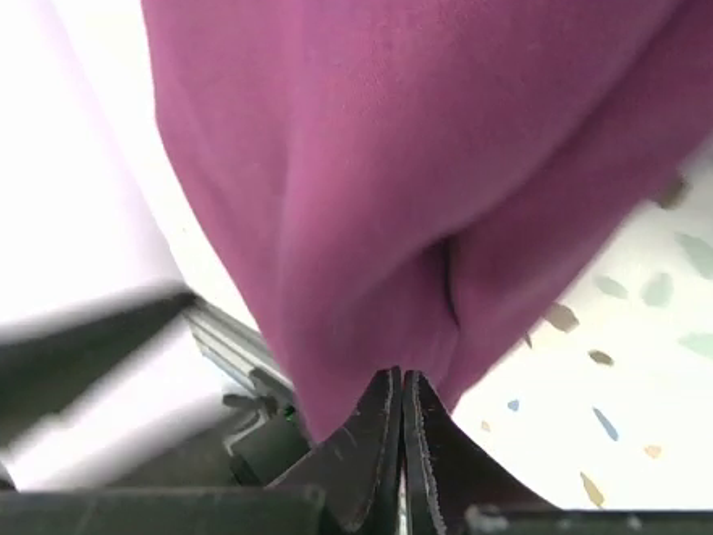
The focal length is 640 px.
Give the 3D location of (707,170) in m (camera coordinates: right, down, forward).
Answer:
(0.087, -0.024, 0.152)

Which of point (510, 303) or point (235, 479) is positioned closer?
point (510, 303)

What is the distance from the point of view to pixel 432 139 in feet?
0.36

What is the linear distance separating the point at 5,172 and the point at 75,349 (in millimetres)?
565

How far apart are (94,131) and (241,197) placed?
0.51 meters

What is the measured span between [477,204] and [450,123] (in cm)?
2.1

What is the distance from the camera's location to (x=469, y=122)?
0.11m

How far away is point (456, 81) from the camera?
0.335ft

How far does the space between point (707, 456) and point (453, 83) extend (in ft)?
0.53

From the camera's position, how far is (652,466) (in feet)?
0.71

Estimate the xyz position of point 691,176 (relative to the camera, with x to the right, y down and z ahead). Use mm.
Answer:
(85, -23, 156)

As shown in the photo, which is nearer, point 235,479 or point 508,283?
point 508,283

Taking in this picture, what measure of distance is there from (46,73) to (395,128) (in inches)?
25.03

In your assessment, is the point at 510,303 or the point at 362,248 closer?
the point at 362,248

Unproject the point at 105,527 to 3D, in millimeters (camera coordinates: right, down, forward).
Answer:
(-13, 13, 33)

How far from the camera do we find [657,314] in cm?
18.5

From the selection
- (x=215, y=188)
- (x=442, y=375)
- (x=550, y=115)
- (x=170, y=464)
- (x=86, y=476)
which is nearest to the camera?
(x=550, y=115)

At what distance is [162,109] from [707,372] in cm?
20.9

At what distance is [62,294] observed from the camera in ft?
2.27

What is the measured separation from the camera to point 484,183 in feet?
0.38

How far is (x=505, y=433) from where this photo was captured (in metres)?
0.29

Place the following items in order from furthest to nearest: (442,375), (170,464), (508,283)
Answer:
(170,464)
(442,375)
(508,283)

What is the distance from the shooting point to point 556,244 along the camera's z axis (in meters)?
0.15
